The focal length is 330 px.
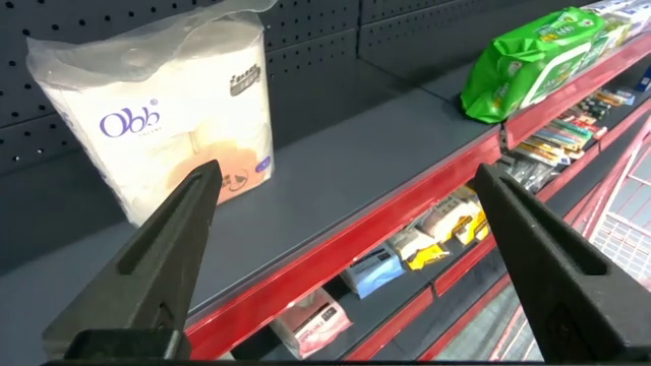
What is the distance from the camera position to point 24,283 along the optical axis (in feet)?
1.02

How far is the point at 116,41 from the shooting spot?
25.2 centimetres

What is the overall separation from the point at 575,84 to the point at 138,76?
0.64 metres

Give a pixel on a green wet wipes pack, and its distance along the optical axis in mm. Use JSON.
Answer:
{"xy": [529, 61], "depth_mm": 394}

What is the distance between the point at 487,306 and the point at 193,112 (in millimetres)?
1234

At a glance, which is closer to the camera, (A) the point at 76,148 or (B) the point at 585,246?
(B) the point at 585,246

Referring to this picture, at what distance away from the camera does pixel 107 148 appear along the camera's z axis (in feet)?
0.84

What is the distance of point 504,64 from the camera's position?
408mm

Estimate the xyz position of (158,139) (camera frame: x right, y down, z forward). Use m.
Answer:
(-0.135, -0.038, 0.272)

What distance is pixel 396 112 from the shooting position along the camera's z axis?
0.49 meters

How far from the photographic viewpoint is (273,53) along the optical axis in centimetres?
53.9

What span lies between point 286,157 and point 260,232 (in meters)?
0.12

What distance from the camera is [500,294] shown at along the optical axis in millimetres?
1214

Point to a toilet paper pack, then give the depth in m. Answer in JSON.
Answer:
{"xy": [174, 112], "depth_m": 0.268}

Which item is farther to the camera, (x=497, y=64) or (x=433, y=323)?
(x=433, y=323)

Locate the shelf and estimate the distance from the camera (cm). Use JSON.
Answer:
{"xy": [336, 174], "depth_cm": 39.1}

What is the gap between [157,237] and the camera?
0.10 meters

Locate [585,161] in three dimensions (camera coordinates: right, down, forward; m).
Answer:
(0.834, -0.081, 1.073)

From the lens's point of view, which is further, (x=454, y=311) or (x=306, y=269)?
(x=454, y=311)

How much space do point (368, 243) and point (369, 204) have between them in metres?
0.04
